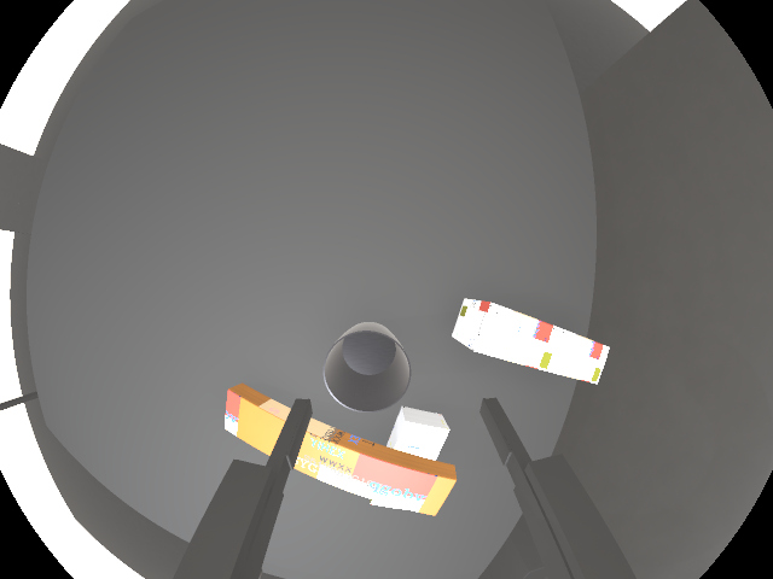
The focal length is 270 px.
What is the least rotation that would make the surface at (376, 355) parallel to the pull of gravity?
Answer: 90 deg.
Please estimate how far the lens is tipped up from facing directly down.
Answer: 3 deg.
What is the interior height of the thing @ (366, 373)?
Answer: 63mm.
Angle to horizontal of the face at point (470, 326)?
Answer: 90 deg.
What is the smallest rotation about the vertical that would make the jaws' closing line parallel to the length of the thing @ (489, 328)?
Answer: 18 deg.
